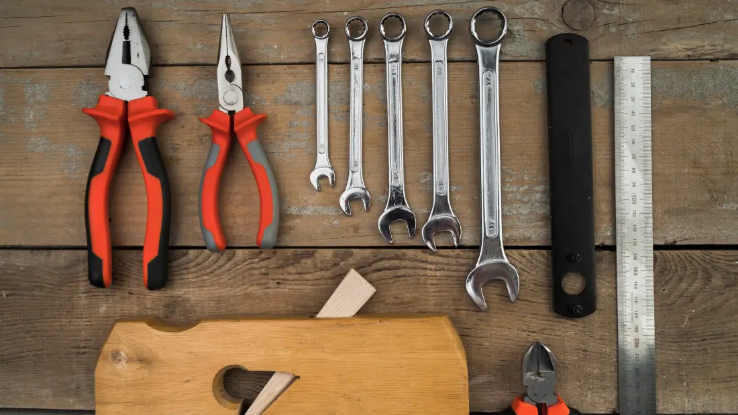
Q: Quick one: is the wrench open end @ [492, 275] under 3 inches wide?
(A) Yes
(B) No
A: A
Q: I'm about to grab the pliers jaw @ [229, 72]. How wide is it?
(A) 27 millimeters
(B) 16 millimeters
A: B
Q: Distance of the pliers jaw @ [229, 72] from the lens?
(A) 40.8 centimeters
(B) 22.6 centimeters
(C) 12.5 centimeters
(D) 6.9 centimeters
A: A
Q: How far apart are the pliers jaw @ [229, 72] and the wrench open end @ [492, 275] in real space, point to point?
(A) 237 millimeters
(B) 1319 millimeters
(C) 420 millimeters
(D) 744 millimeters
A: A
